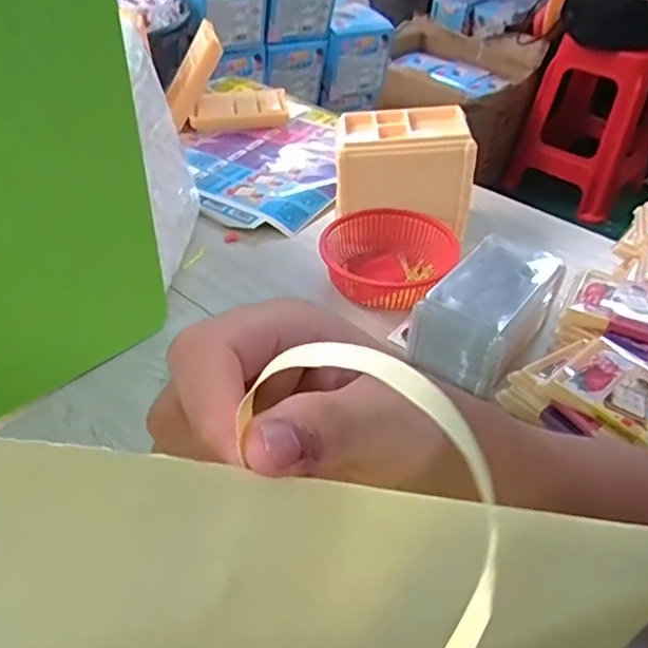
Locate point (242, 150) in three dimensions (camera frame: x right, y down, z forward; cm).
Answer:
(-11.4, -23.9, 86.7)

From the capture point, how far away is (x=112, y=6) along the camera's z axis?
43.2 centimetres

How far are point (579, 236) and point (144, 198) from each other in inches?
19.40

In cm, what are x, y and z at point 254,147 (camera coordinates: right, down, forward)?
(-9.9, -24.7, 88.3)

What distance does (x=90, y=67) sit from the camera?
47.7 cm

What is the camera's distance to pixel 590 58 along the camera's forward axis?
2.21m

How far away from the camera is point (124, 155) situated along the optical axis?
49.8 cm

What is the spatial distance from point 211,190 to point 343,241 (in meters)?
0.20

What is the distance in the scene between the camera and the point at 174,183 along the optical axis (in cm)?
62.2

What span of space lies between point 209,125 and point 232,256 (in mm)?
317

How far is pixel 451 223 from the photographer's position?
690mm

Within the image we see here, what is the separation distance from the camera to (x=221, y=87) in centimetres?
103.2

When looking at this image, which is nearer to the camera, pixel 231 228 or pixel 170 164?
pixel 170 164

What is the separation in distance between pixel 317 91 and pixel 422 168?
864 mm

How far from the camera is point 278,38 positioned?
1.26m

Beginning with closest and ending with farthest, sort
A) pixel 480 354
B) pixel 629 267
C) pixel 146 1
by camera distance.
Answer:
pixel 480 354, pixel 629 267, pixel 146 1

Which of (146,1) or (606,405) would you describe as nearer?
(606,405)

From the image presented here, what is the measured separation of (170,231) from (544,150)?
2043 mm

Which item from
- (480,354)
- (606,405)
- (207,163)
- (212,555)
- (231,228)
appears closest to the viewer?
(212,555)

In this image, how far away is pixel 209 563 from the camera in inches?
5.97

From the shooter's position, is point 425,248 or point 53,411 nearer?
point 53,411

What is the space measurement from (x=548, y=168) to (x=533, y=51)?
0.61 m

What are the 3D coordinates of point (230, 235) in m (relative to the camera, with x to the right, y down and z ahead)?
(-0.107, -0.099, 0.703)
